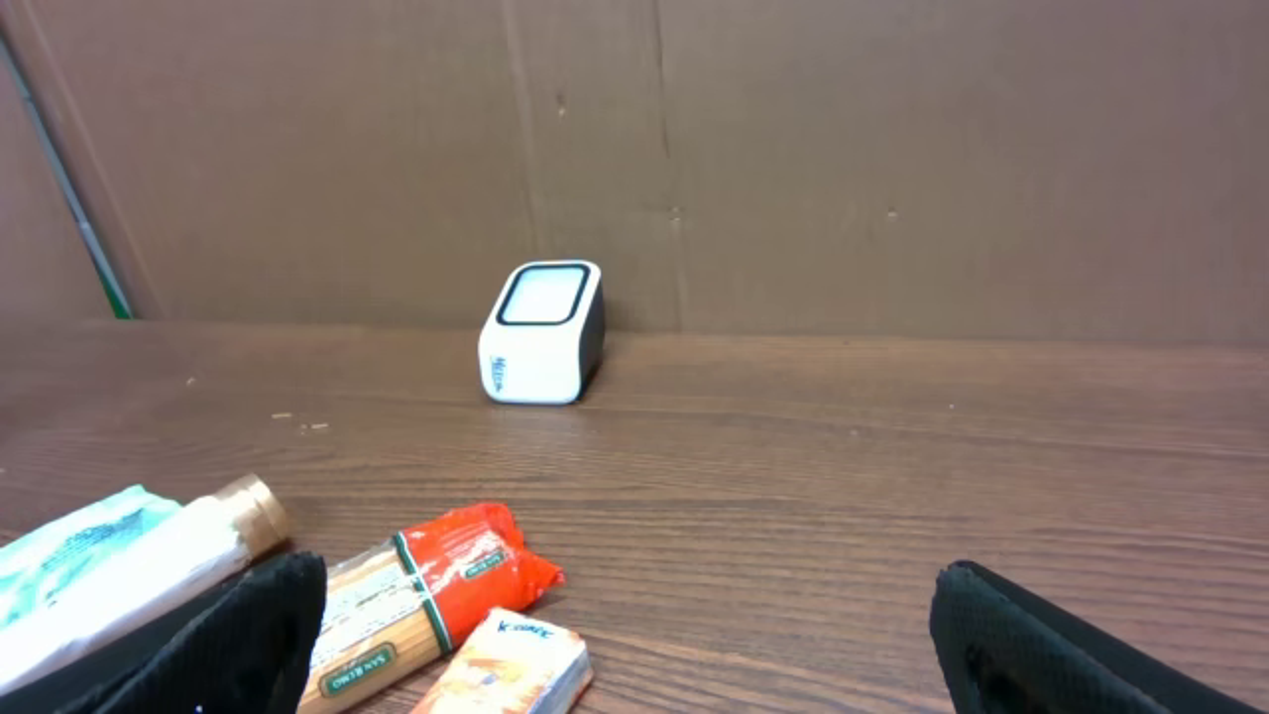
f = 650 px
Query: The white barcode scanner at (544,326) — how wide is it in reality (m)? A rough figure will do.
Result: about 0.11 metres
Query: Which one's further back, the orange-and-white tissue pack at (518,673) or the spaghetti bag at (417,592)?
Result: the spaghetti bag
